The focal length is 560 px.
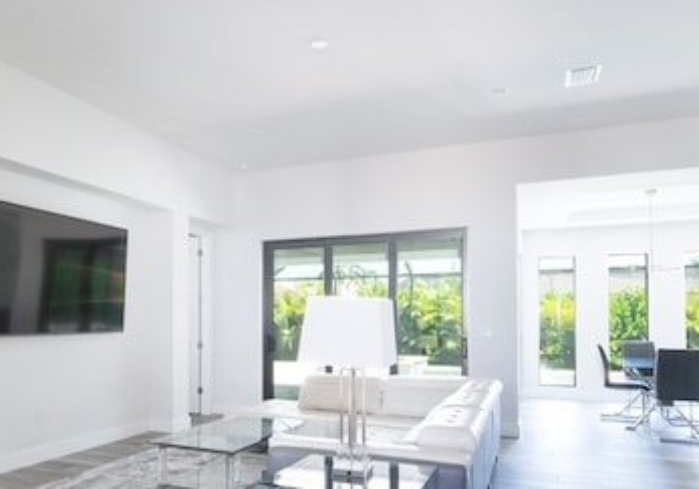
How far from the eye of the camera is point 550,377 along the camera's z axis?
10.0m

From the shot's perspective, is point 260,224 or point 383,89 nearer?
point 383,89

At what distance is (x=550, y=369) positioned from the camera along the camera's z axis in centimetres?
1001

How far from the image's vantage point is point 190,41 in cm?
405

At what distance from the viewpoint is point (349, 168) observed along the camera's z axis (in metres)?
7.22

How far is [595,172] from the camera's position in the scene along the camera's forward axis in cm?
636

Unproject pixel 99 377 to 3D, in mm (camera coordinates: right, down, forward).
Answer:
(-2564, 1359, 5372)

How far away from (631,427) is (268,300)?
15.3 feet

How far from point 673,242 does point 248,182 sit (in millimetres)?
6786

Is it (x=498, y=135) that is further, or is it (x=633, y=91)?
(x=498, y=135)

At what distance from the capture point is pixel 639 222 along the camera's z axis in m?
9.68

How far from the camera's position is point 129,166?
555 cm

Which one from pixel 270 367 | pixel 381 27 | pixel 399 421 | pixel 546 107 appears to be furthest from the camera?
pixel 270 367

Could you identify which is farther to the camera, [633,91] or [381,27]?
[633,91]

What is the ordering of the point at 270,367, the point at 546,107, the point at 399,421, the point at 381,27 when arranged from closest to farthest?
the point at 381,27, the point at 399,421, the point at 546,107, the point at 270,367

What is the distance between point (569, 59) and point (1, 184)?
15.0 feet

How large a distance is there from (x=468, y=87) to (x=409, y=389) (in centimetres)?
265

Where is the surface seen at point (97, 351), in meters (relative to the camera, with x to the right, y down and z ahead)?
(-2.58, 1.09, 5.39)

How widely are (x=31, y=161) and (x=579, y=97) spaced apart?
186 inches

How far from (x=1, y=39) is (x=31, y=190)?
1322 millimetres

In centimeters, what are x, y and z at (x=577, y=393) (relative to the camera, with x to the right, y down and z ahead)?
(371, 253, 968)

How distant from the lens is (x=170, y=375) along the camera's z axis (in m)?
5.91

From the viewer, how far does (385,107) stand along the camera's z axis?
5500 mm
